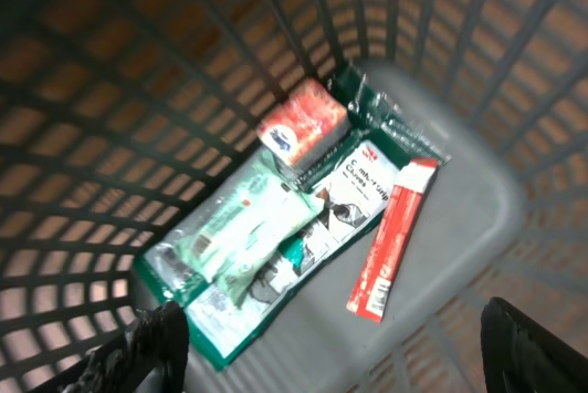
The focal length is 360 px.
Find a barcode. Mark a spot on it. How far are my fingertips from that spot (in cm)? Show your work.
Where the fingertips would meet: at (340, 321), depth: about 9.5 cm
Barcode: at (380, 288), depth: about 33.1 cm
Forward = object depth - fingertip depth = 33.1 - 9.5 = 23.6 cm
Right of the fingertips: about 3.5 cm
Down from the fingertips: about 5.3 cm
Straight-line distance = sqrt(forward^2 + right^2 + down^2) = sqrt(23.6^2 + 3.5^2 + 5.3^2) = 24.4 cm
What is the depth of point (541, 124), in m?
0.24
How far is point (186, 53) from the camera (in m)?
0.23
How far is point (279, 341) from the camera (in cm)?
34.1
